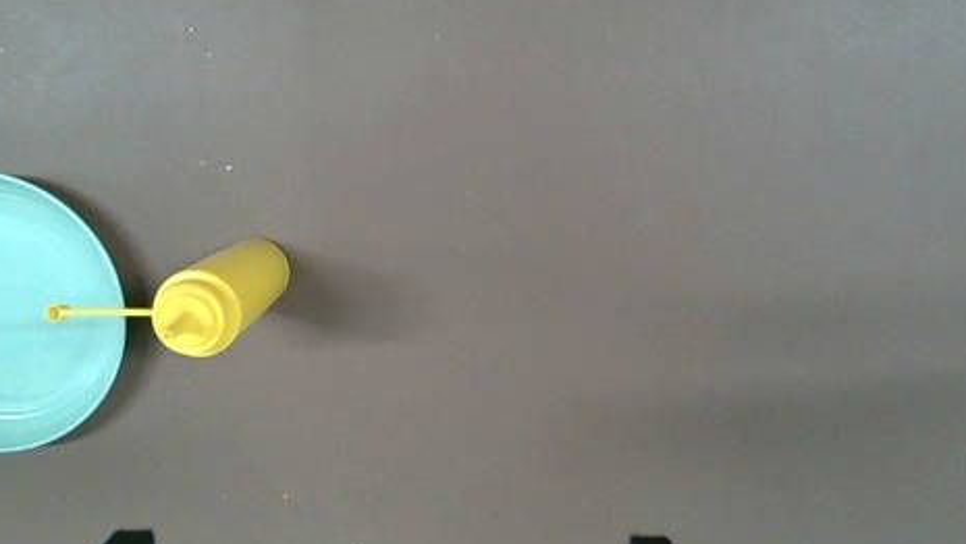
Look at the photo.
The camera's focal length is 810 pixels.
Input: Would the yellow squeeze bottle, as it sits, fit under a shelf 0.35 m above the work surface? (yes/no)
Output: Yes.
